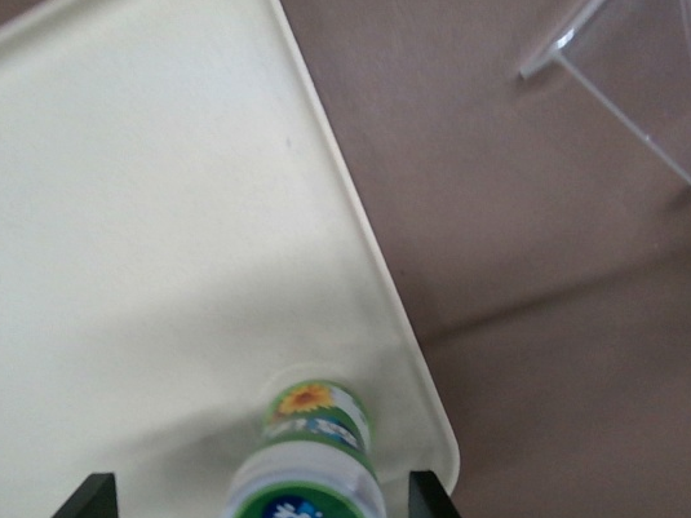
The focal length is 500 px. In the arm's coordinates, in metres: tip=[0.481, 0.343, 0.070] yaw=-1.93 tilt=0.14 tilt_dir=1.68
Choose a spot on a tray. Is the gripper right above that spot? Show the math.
Tray: pixel (74, 253)
Where the gripper would land: (267, 476)
Error right in the picture ≈ -0.104 m
Error up in the picture ≈ 0.064 m
Picture right, in the arm's axes = (cos(yaw), sin(yaw)) = (cos(-1.93), sin(-1.93)) = (-0.352, -0.936)
Picture up, in the arm's axes = (-sin(yaw), cos(yaw)) = (0.936, -0.352)
Move = error right · picture right + error up · picture up = -0.104 · (-0.352, -0.936) + 0.064 · (0.936, -0.352) = (0.097, 0.075) m
New position = tip + move = (0.481, 0.343) + (0.097, 0.075) = (0.578, 0.418) m
Length of the move = √(0.097² + 0.075²) = 0.123 m
Lined up (within 0.02 m)? 0.123 ≥ 0.02, so no
